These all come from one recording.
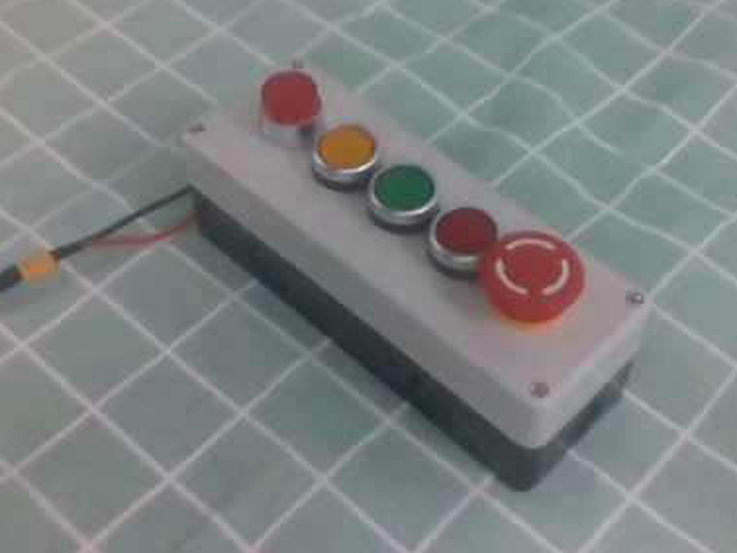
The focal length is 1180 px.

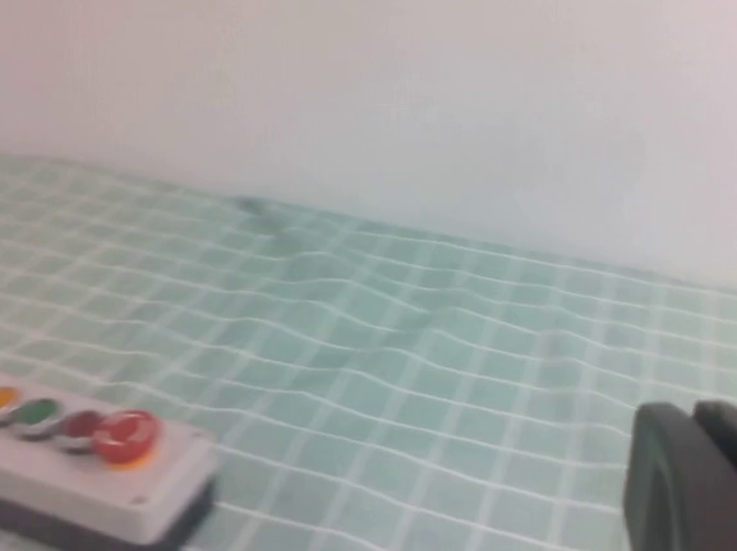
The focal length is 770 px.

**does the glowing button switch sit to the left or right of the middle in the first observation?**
right

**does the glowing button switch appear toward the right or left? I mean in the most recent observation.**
left

